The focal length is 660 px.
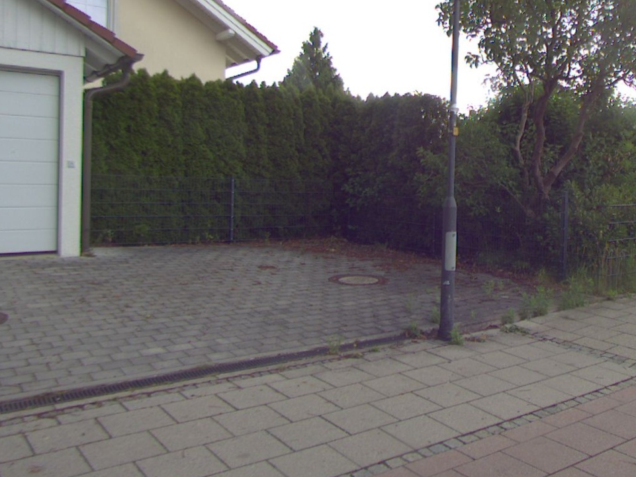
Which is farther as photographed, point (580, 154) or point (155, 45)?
point (155, 45)

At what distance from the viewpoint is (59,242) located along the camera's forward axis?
30.0ft

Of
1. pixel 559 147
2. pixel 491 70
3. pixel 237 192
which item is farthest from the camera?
pixel 237 192

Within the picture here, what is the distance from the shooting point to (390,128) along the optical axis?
11.5m

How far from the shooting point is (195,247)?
34.2ft

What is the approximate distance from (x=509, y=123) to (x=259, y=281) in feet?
15.5

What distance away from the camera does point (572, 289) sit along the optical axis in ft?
22.0

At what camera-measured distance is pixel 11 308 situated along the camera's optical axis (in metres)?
6.52

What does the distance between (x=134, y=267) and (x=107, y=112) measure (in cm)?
325

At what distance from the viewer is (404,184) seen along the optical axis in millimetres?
11010

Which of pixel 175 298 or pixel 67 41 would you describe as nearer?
pixel 175 298

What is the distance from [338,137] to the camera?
12.8m

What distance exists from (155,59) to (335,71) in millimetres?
21949

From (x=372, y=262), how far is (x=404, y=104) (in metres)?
3.09

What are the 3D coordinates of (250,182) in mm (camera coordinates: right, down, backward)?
(-1141, -958, -11810)

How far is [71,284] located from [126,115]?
13.3ft

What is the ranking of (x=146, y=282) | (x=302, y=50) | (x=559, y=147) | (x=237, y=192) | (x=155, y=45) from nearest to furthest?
1. (x=146, y=282)
2. (x=559, y=147)
3. (x=237, y=192)
4. (x=155, y=45)
5. (x=302, y=50)

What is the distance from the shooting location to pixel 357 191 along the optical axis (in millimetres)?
11896

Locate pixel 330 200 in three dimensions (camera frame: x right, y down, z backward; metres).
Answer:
(0.26, -0.70, -12.69)

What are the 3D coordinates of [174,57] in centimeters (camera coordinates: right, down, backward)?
(-335, -417, -1617)

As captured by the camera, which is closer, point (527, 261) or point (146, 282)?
point (146, 282)

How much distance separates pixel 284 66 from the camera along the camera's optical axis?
122 feet

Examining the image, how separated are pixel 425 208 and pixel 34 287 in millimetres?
5650
